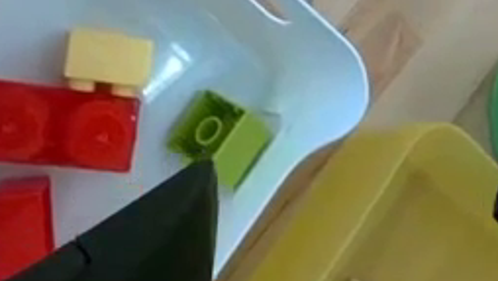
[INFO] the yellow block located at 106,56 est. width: 20 mm
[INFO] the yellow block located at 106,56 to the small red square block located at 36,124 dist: 36 mm
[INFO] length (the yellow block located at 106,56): 32 mm
